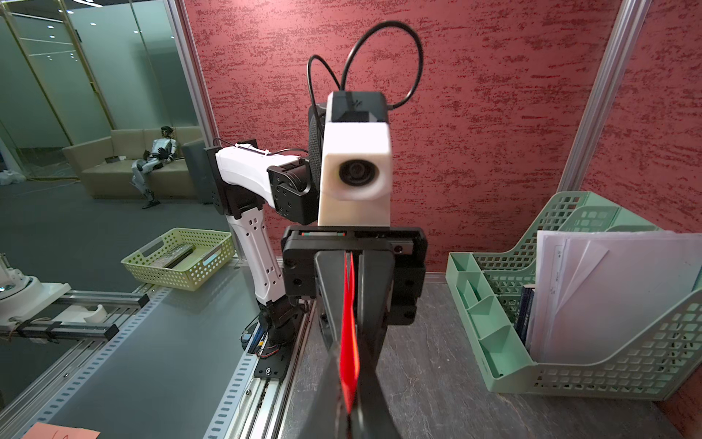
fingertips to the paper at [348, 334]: 1.2 cm
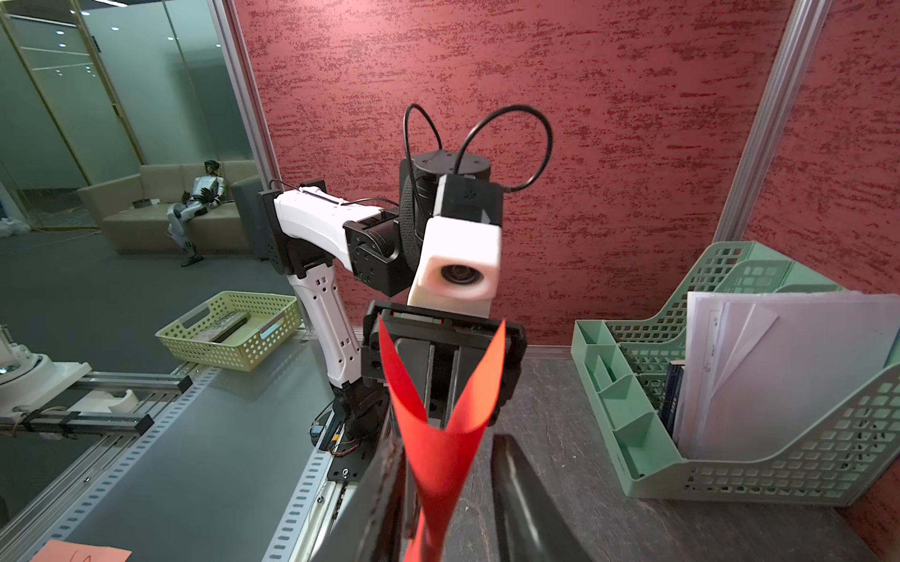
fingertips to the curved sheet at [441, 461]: 2.4 cm
